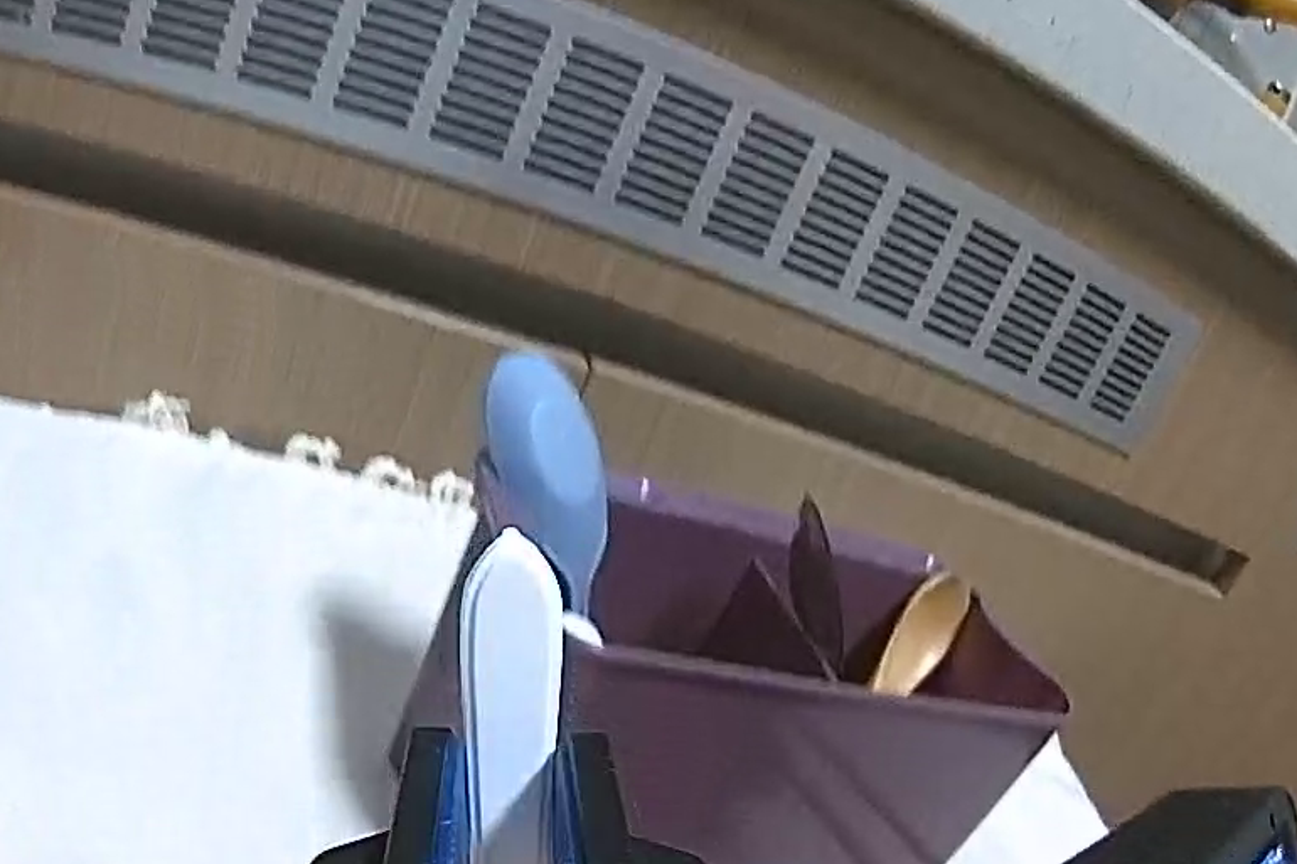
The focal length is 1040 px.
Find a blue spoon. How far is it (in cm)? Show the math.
Pixel: (543, 438)
Edges: (480, 484), (607, 484)
Span in pixels = 607 - 480 = 127 px
Actual span ≈ 3.3 cm
Distance from the camera = focal length · actual span / span in pixels = 1040 · 3.3 / 127 = 27.0 cm
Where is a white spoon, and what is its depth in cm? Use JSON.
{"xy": [514, 677], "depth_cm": 12.5}
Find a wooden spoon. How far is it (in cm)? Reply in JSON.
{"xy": [920, 632], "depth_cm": 32.5}
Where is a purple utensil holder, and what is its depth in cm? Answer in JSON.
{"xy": [748, 775], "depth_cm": 25.0}
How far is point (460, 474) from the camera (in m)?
0.434
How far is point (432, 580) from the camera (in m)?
0.399
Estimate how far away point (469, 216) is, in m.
0.379
